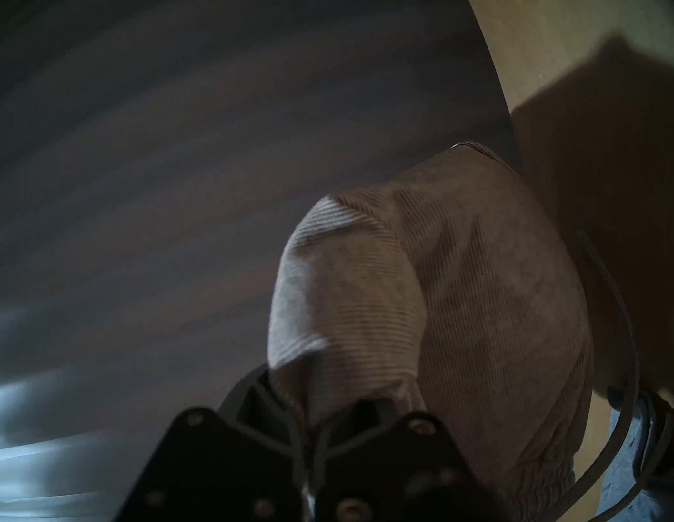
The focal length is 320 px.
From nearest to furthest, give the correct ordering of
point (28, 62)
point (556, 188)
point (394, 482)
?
point (394, 482) < point (556, 188) < point (28, 62)

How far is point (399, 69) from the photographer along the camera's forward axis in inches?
28.55

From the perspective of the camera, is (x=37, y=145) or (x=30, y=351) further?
(x=30, y=351)

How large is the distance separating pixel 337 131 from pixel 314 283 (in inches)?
27.58

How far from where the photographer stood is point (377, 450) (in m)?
0.068

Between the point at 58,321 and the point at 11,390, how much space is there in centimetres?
35.9

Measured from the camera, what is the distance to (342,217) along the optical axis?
0.113 m

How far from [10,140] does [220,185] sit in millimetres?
581

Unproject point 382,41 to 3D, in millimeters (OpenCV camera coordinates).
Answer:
(112, -518, 705)

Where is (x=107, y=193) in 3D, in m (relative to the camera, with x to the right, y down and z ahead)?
(-0.537, -0.162, 0.662)

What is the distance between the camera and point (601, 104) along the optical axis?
177 millimetres

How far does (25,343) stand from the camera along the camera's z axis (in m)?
0.699

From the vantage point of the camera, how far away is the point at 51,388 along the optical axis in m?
0.734

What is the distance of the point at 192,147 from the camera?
0.675 m

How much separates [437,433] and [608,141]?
223 mm

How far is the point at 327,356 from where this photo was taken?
0.086 m

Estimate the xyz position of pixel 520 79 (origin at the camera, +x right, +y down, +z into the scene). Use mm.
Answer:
(149, -146, 236)

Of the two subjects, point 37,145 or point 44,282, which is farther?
point 44,282

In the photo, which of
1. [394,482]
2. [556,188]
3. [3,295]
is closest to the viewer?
[394,482]

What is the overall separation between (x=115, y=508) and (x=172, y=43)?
1.422 metres

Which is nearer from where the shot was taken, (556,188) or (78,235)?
(556,188)

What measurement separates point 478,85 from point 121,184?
0.909m

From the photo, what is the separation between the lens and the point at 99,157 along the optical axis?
2.111ft
